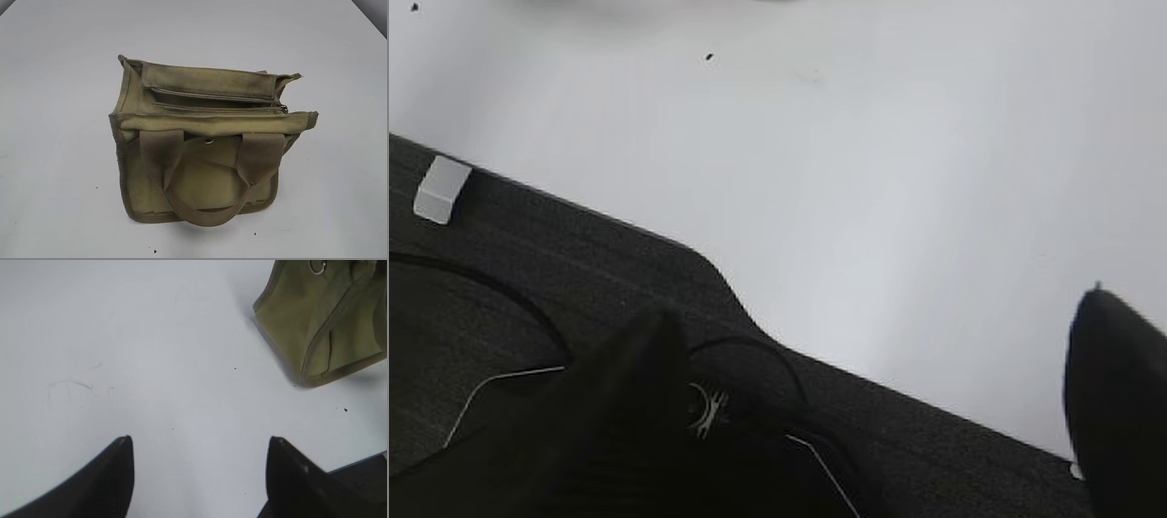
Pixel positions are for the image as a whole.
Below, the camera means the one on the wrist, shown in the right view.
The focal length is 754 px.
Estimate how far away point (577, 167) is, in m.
0.341
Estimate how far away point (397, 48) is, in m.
0.364
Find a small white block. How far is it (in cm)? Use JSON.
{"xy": [445, 188], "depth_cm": 110.2}
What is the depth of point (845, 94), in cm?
34.3
